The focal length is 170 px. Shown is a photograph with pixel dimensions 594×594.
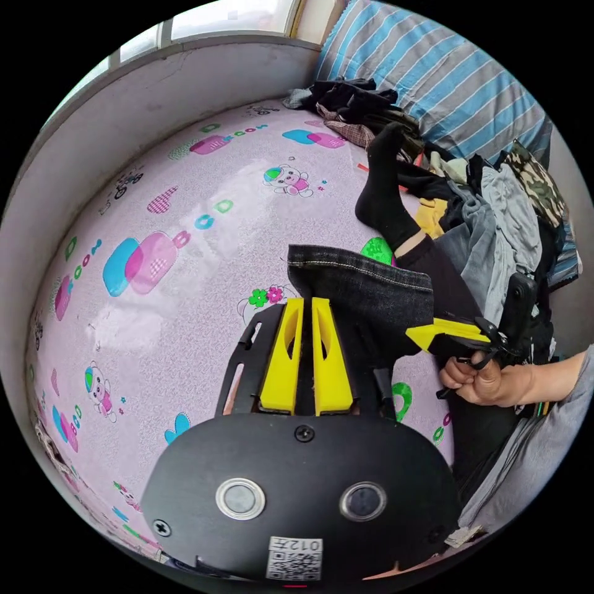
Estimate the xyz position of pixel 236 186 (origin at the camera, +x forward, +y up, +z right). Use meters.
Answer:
(0.305, 0.241, -0.132)

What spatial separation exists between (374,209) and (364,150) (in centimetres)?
36.5

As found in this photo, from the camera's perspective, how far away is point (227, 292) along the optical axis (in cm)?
25.2

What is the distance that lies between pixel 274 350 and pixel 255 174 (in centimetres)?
39.9

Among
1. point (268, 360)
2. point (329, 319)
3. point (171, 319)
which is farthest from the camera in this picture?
point (171, 319)

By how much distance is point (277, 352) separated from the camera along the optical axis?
3.22 inches

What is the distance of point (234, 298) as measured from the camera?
25.1 centimetres

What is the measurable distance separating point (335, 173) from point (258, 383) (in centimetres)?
46.7

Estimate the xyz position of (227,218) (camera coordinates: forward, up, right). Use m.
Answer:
(0.283, 0.152, -0.133)

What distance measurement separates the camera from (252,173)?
1.052 ft

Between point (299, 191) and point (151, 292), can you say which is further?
point (299, 191)

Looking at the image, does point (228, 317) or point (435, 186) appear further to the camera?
point (435, 186)

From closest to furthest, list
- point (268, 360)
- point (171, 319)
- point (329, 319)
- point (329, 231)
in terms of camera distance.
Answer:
point (268, 360)
point (329, 319)
point (171, 319)
point (329, 231)

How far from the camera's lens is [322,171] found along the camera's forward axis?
35.2cm

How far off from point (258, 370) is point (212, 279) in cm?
22.6

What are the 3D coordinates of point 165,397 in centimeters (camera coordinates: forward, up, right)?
(19.7, -14.9, -20.8)

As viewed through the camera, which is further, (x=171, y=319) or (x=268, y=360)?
(x=171, y=319)

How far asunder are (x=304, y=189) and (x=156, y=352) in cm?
41.2

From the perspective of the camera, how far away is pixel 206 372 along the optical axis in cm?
21.9

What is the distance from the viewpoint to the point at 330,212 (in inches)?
12.51

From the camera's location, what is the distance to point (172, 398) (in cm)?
19.9

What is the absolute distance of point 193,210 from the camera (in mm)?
279

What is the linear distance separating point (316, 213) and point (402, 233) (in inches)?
6.47
